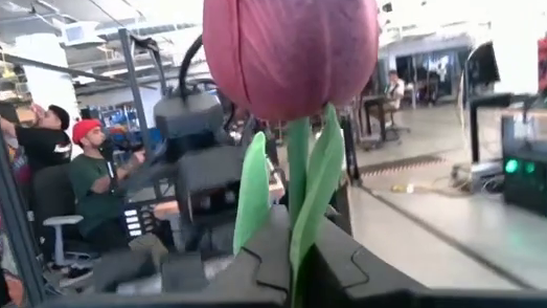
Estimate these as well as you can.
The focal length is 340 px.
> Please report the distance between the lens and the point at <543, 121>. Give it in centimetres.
300.8 centimetres.
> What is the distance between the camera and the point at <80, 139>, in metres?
2.254 metres.
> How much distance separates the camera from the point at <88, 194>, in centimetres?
221.1 centimetres.
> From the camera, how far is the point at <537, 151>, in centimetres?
294.1 centimetres.
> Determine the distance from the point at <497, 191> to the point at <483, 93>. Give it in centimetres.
96.4 centimetres.
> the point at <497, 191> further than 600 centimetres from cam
No.
